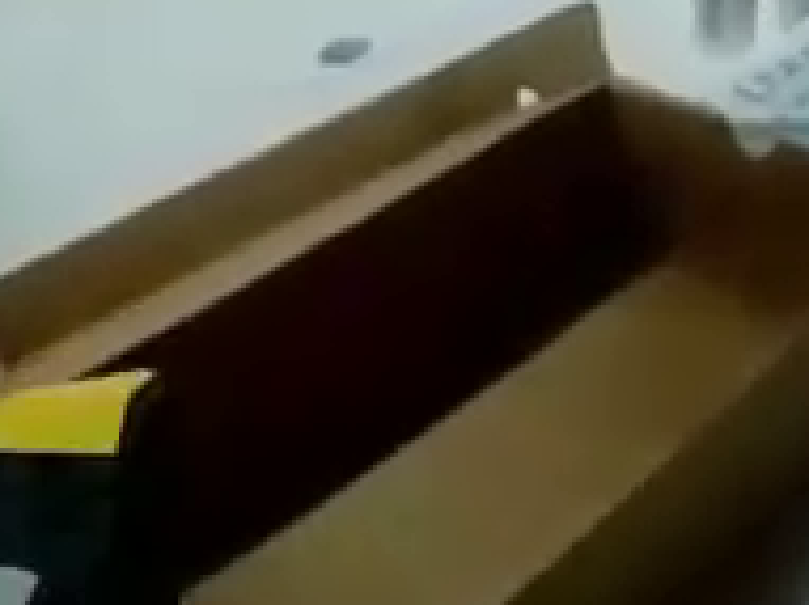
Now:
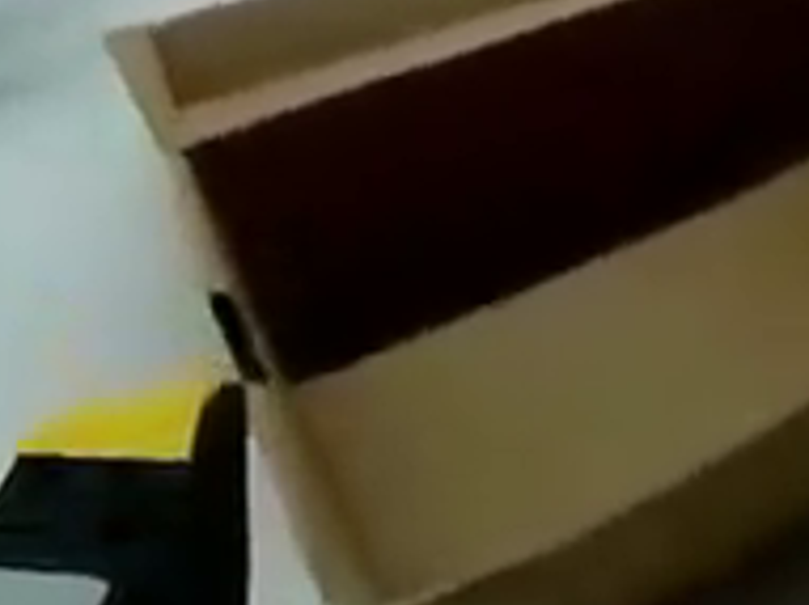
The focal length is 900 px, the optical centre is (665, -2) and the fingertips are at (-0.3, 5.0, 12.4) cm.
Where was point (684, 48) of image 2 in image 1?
[426, 250]
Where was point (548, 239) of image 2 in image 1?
[352, 441]
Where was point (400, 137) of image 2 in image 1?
[204, 369]
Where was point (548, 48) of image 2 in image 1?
[323, 263]
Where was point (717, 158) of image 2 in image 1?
[498, 330]
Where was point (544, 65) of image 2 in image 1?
[320, 279]
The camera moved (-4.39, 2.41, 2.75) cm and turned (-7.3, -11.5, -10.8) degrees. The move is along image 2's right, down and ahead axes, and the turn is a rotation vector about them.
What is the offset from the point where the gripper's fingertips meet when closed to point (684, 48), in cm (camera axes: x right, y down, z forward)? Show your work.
Match in image 1: (426, 250)
Lens distortion: too large to triangulate
Depth by eye: about 32.1 cm
Right of the camera = (x - centre x) * depth / focal length = (684 - 665) * 32.1 / 900 = 0.7 cm
Down from the camera = (y - centre y) * depth / focal length = (48 - (-2)) * 32.1 / 900 = 1.8 cm
Offset = (right, down, depth) - fingertips = (0.7, 1.8, 32.1) - (-0.3, 5.0, 12.4) = (1.0, -3.2, 19.7) cm
Between the fingers? no
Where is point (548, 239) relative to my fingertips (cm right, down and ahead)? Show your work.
Match in image 1: (352, 441)
Lens distortion: too large to triangulate
Depth by eye: about 31.1 cm
Right of the camera: about -4.2 cm
Down from the camera: about 8.6 cm
Offset = (right, down, depth) - fingertips = (-4.2, 8.6, 31.1) - (-0.3, 5.0, 12.4) = (-3.9, 3.6, 18.7) cm
Between the fingers? no
